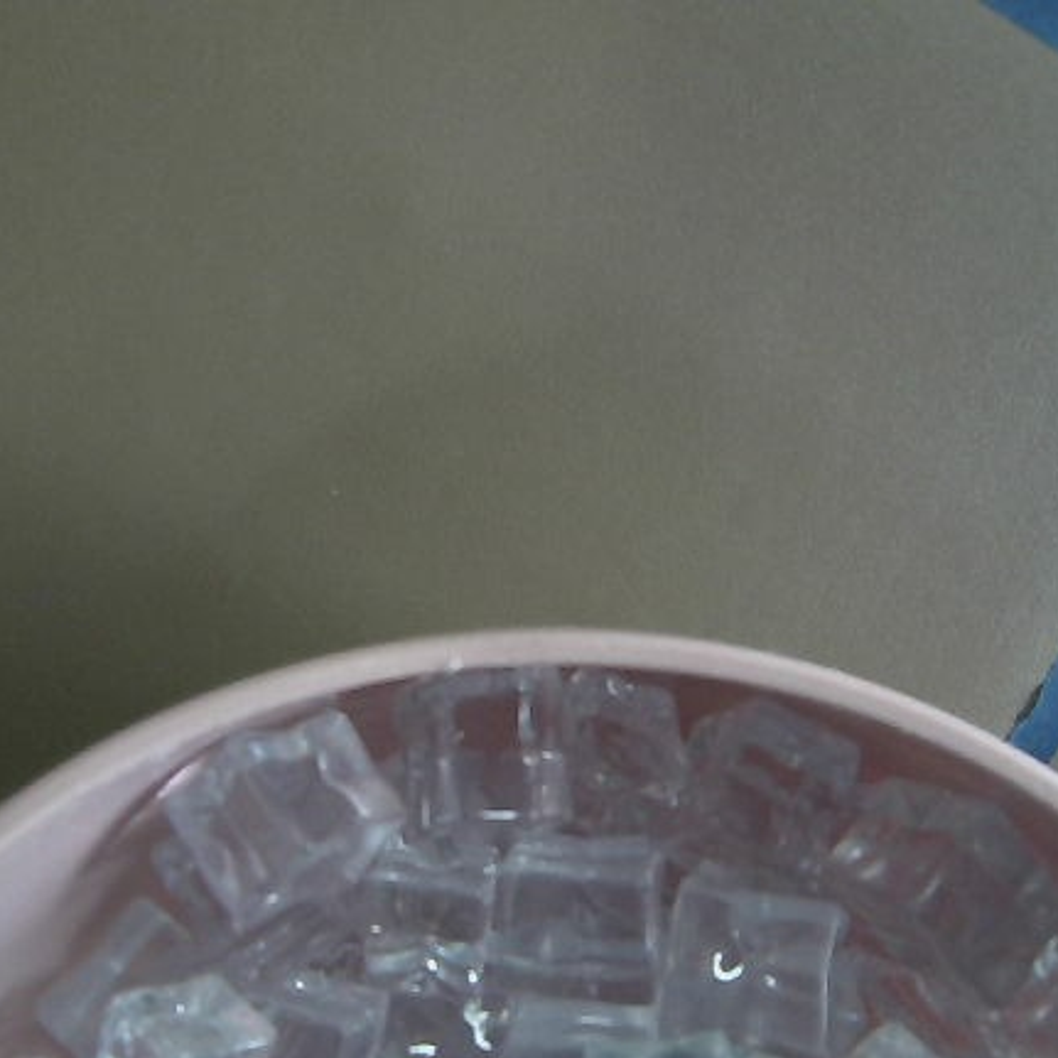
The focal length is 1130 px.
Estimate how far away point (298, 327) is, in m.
0.211
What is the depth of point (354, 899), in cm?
16.9
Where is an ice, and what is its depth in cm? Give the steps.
Location: (281, 816)
Endpoints: (197, 864), (372, 764)
Apparent span = sqrt((372 - 197)**2 + (864 - 764)**2) = 202 px
Real span ~ 3.0 cm
Depth = focal length * real span / apparent span = 1130 * 3.0 / 202 = 16.8 cm
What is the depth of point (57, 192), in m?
0.206
